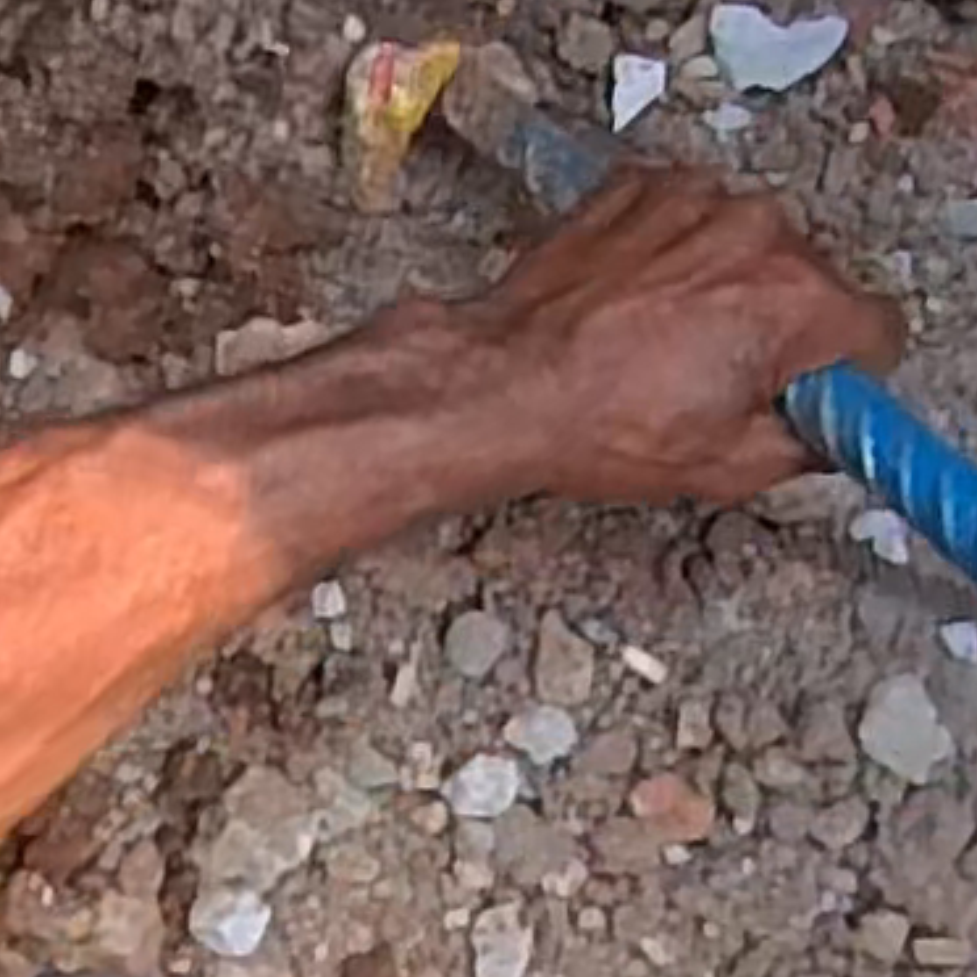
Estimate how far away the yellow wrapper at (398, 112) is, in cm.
54.6
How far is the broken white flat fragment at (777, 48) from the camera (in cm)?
57.5
